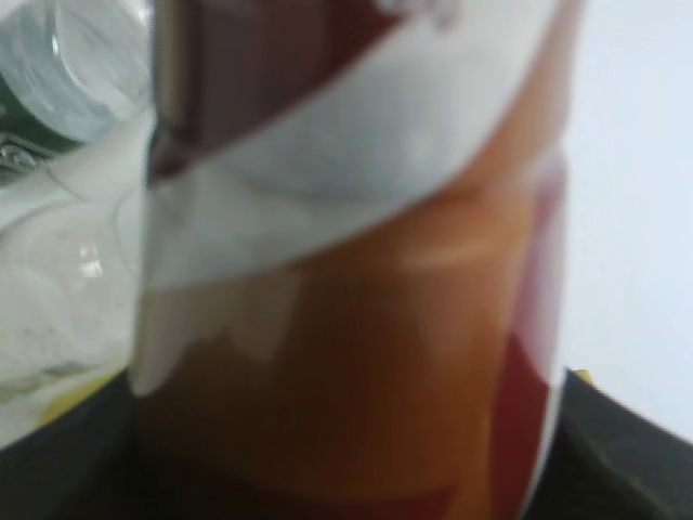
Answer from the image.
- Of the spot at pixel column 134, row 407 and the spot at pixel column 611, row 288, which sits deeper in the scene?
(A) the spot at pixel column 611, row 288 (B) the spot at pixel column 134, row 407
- (A)
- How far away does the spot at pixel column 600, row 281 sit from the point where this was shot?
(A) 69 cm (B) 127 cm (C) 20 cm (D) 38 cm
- (D)
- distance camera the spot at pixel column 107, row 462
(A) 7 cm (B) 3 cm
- (A)
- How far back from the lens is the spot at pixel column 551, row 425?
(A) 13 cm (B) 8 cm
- (B)
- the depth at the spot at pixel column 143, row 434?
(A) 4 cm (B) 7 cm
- (B)
